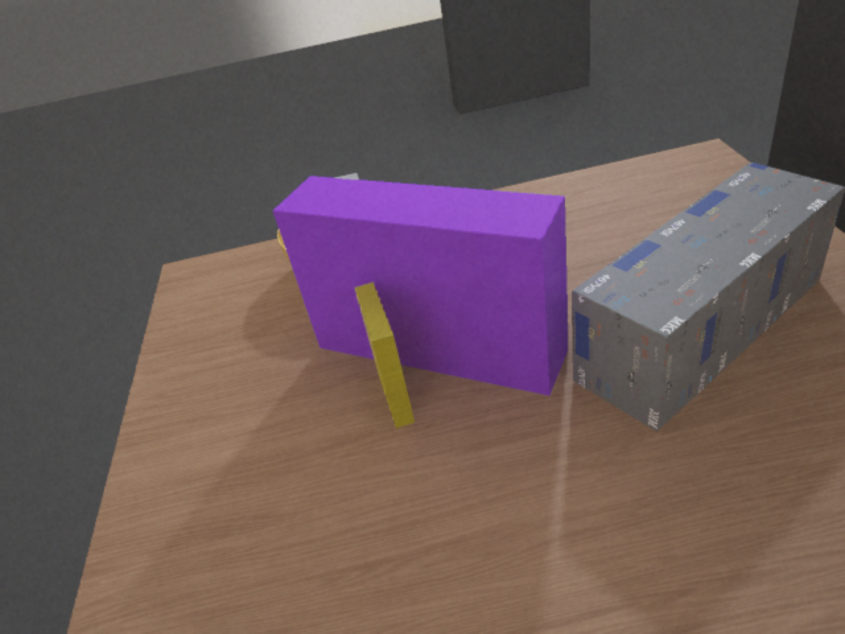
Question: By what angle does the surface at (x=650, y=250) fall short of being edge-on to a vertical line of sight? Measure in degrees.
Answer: 90

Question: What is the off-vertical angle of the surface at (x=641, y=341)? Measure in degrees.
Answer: 0

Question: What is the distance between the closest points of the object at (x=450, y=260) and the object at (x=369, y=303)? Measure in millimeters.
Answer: 4

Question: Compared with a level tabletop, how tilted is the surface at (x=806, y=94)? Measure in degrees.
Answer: 90

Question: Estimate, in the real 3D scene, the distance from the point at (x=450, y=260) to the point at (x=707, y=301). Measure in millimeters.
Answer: 187

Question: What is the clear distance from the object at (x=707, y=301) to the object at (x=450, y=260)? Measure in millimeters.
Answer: 14

